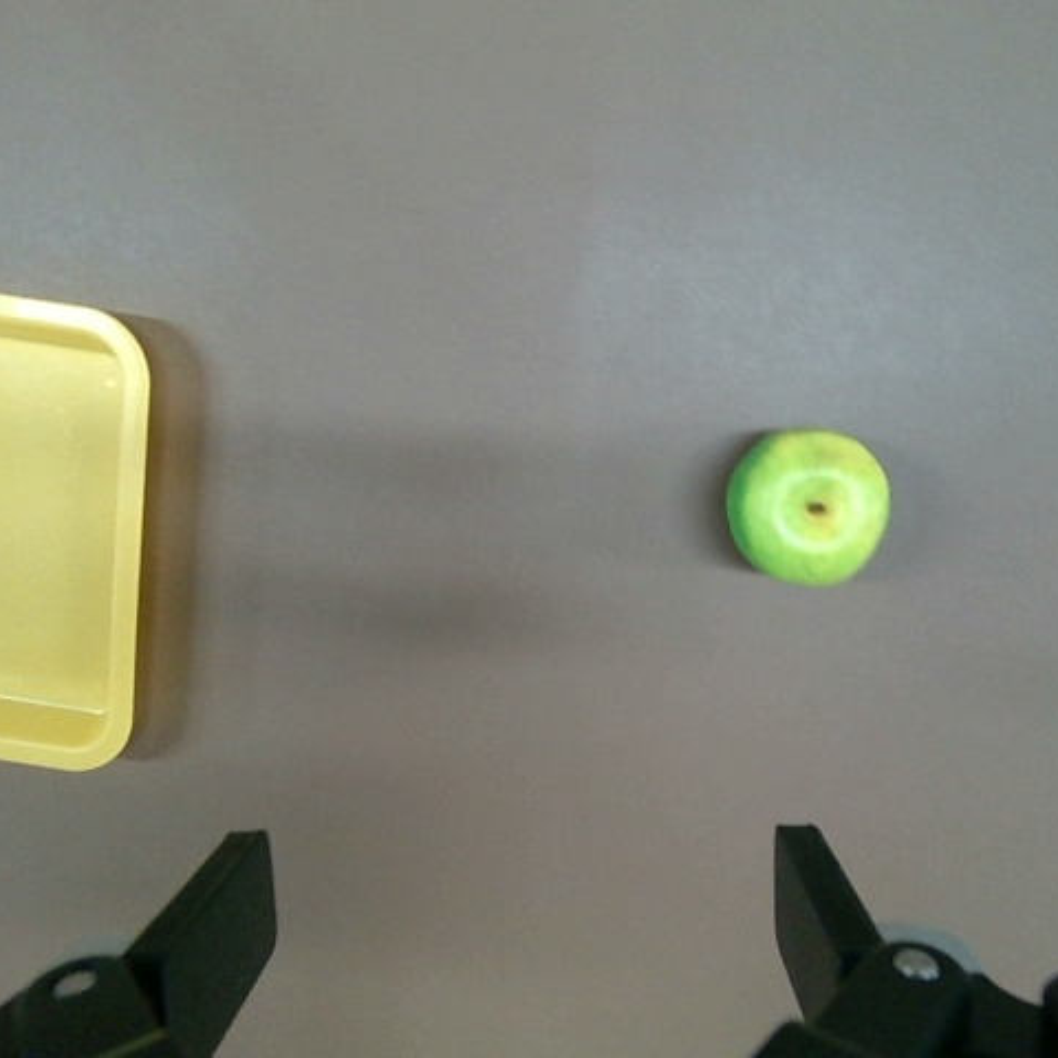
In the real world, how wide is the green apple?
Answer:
Approx. 74 mm.
